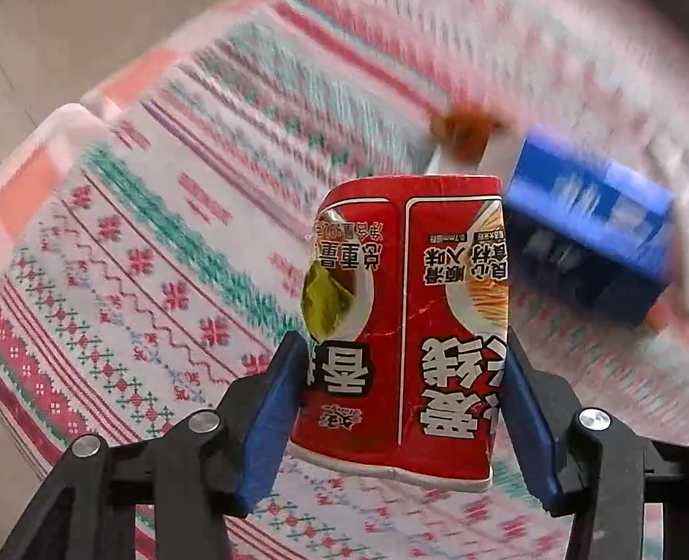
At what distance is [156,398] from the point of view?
19.6 centimetres

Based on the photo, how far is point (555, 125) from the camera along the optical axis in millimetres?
255

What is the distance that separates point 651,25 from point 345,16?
1.137ft

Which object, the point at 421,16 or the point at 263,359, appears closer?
the point at 263,359

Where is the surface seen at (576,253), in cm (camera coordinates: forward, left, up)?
(19.8, -12.1, 1.2)

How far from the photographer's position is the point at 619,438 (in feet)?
0.216

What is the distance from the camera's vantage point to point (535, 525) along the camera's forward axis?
0.198m

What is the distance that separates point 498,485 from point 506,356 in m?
0.150

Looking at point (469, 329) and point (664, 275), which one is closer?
point (469, 329)

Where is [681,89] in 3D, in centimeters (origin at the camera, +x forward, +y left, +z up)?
(28.1, -32.7, 18.1)

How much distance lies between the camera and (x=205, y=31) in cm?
24.7

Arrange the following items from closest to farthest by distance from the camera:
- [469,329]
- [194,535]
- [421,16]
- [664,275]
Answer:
[194,535], [469,329], [664,275], [421,16]

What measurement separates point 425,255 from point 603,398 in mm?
202

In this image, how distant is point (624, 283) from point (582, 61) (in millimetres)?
198

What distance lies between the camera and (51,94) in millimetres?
508

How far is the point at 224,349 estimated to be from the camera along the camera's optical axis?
0.204 m

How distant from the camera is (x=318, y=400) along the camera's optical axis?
0.350ft

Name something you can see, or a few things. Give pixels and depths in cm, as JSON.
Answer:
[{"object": "orange scrap", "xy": [466, 127], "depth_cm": 24.3}, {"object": "blue carton", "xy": [592, 243], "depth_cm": 18.6}, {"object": "red noodle cup", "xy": [401, 331], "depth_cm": 10.0}, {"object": "striped bedspread", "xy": [169, 229], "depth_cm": 21.2}]
